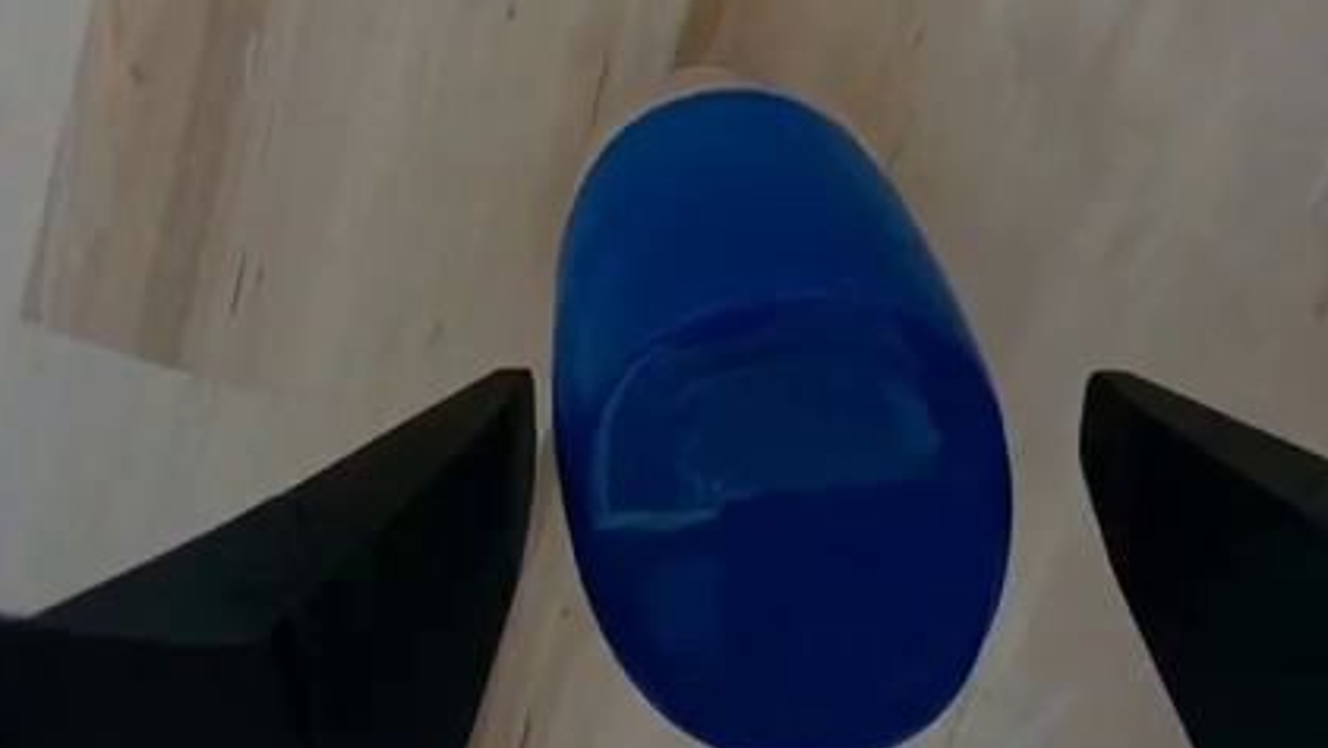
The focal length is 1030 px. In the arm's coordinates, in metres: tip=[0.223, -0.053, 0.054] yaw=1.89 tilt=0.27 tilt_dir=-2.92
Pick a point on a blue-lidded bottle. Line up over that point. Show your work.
Blue-lidded bottle: pixel (777, 474)
Where the gripper would land: (826, 428)
Error right in the picture ~ -0.007 m
Error up in the picture ~ 0.003 m
Picture right, in the arm's axes = (cos(yaw), sin(yaw)) = (cos(1.89), sin(1.89)) = (-0.314, 0.949)
Picture up, in the arm's axes = (-sin(yaw), cos(yaw)) = (-0.949, -0.314)
Move = error right * picture right + error up * picture up = -0.007 * (-0.314, 0.949) + 0.003 * (-0.949, -0.314) = (-0.001, -0.008) m
Goal = tip + move = (0.223, -0.053) + (-0.001, -0.008) = (0.222, -0.061) m
Distance to move = sqrt((-0.001)**2 + (-0.008)**2) = 0.008 m
Already lined up (within 0.02 m)? 0.008 < 0.02, so yes
